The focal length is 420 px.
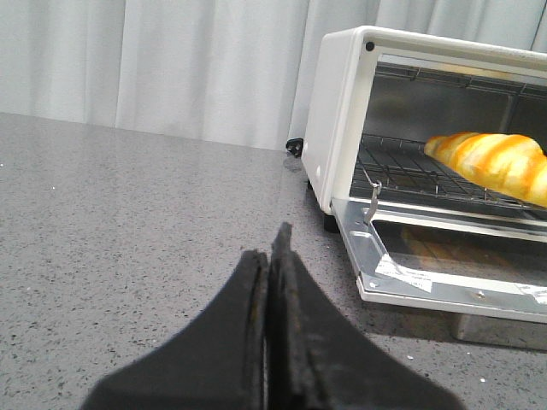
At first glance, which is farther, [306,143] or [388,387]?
[306,143]

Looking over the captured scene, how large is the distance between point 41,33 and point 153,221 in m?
0.497

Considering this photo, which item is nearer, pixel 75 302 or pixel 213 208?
pixel 75 302

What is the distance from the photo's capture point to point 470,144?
0.416m

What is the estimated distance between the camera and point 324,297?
0.305ft

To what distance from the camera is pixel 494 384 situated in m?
0.254

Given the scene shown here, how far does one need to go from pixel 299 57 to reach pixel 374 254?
506mm

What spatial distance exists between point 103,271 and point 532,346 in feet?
1.017

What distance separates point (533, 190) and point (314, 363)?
37.5 centimetres

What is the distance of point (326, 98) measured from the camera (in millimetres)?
460

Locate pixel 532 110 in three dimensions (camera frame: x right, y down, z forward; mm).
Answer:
(332, -97, 543)

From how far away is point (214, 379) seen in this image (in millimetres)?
59

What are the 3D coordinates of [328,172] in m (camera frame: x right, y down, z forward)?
(0.052, -0.013, 0.403)

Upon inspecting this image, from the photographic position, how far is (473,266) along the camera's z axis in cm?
40.8

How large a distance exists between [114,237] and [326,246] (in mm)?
193

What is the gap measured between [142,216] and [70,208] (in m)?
0.067

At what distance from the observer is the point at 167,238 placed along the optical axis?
1.230ft

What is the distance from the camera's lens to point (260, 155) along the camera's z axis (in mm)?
738

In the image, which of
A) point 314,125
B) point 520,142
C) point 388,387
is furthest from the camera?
point 314,125

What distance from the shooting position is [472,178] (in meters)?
0.406

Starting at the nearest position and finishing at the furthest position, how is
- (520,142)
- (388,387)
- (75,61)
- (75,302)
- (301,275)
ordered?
1. (388,387)
2. (301,275)
3. (75,302)
4. (520,142)
5. (75,61)

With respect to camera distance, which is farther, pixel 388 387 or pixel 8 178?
pixel 8 178

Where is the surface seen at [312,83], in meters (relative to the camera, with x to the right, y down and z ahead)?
(0.068, -0.183, 0.747)
